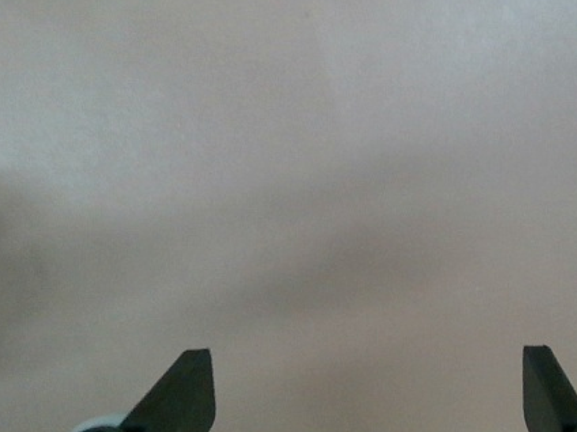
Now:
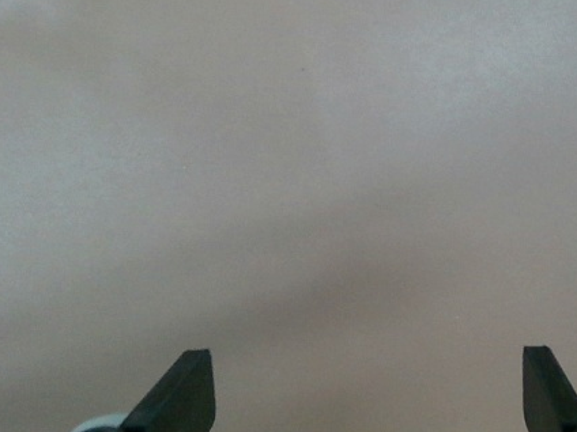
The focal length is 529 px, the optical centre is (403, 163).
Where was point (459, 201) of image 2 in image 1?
[480, 162]
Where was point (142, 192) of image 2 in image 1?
[133, 151]
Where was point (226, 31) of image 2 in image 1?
out of view
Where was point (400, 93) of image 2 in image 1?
[415, 40]
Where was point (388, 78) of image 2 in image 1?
[402, 23]
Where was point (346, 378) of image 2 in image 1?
[356, 352]
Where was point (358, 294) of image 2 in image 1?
[369, 262]
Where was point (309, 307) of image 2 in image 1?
[316, 277]
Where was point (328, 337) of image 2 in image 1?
[337, 309]
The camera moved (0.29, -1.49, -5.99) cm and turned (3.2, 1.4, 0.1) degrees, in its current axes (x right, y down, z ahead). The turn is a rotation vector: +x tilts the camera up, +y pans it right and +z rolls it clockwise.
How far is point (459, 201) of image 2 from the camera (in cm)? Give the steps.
Same point in image 1: (480, 162)
Lens distortion: small
Corrected for the turn = (480, 162) rotated by (-3.2, -1.4, -0.1) degrees = (467, 191)
Disparity in y = 191 − 201 = -10 px
Pixels from centre = 191 − 163 = 28 px
Depth = (focal length × move down − pixels from centre × move ahead) ÷ disparity = (529 × (-1.49) − 28 × (-5.99)) ÷ (-10) = (-788.21 − (-167.72)) ÷ (-10) = -620.49 ÷ (-10) = 62.0 cm
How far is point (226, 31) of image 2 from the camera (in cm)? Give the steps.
Same point in image 1: out of view, so can't triangulate
Estimated depth ≈ 61.9 cm
